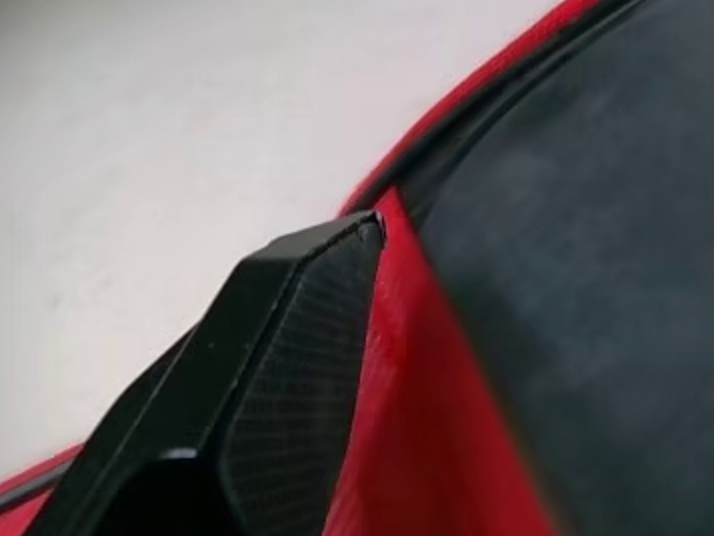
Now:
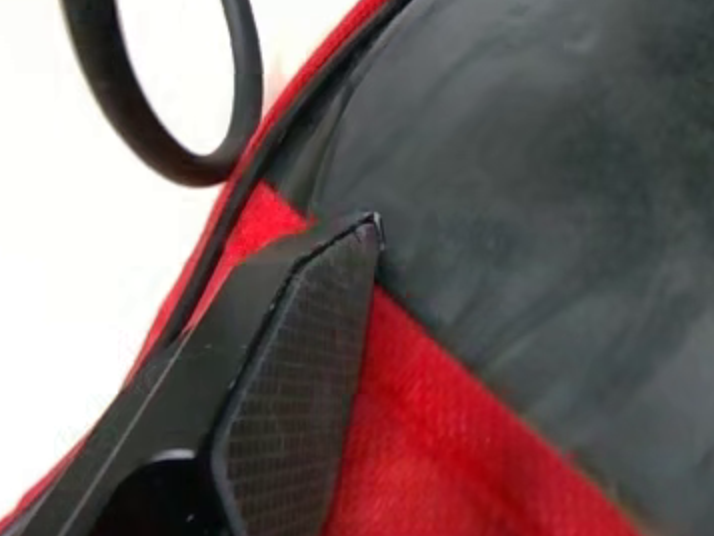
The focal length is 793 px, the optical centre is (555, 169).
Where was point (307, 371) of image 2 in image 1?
on the gripper
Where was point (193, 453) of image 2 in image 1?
on the gripper
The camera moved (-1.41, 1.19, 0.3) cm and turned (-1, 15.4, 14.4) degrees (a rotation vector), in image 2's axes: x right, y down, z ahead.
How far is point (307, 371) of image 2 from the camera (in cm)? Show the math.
In image 1: it moves with the camera, so can't triangulate
Depth ≈ 7.5 cm
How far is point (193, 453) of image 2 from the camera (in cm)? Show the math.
In image 1: it moves with the camera, so can't triangulate
Depth ≈ 5.8 cm
